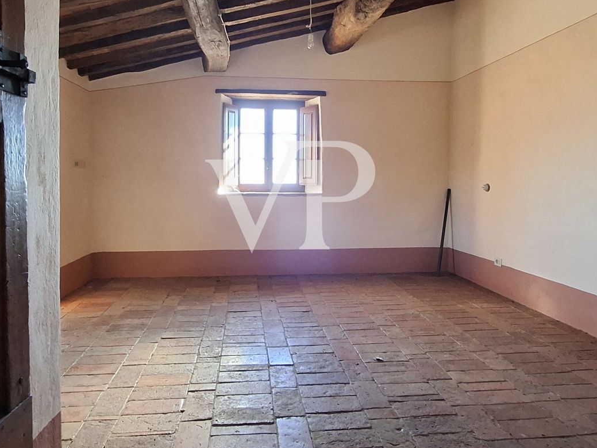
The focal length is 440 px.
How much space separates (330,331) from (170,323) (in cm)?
134

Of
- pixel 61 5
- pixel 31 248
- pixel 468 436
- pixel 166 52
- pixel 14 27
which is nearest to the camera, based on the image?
pixel 14 27

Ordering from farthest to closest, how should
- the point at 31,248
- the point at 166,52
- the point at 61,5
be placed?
the point at 166,52 → the point at 61,5 → the point at 31,248

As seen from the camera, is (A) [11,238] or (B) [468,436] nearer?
(A) [11,238]

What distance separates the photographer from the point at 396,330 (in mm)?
3556

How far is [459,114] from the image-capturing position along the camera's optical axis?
5.25 metres

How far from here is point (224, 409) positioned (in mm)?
2352

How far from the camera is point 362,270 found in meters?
5.56

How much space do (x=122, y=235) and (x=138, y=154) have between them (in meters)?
1.00

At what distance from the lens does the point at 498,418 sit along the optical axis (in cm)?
227

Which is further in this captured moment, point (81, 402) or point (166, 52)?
point (166, 52)

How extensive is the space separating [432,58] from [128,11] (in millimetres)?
3664

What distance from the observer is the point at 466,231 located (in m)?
5.20

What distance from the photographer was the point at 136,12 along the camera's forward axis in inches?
131

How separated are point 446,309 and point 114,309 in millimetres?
3074

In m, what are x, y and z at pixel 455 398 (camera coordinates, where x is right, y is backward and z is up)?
(0.86, -2.48, -0.94)

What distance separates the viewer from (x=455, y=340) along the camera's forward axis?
131 inches

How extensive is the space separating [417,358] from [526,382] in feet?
2.11

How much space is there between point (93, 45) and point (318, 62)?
8.26 feet

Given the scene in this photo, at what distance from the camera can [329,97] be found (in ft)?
17.4

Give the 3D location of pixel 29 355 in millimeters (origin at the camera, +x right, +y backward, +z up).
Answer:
(-772, -1258, -369)

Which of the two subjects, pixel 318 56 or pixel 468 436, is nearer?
pixel 468 436

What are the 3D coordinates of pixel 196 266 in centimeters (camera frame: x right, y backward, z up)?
(-126, -538, -49)
